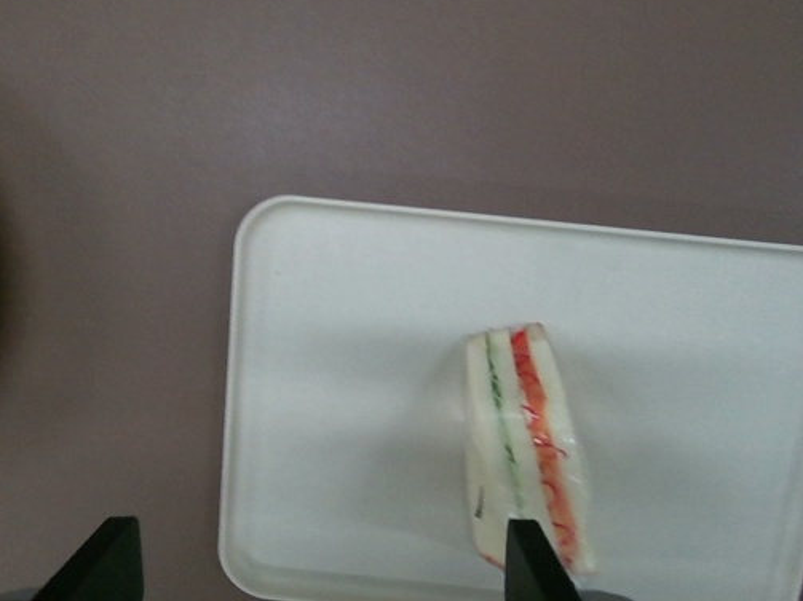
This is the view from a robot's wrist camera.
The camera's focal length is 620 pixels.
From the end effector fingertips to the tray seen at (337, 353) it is 232 mm.
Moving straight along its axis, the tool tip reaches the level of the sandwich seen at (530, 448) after 165 mm.
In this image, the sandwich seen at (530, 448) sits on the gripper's right.
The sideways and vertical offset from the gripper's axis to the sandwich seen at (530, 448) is 97 mm to the right and 40 mm down.
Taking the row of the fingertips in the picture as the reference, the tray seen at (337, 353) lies above it.
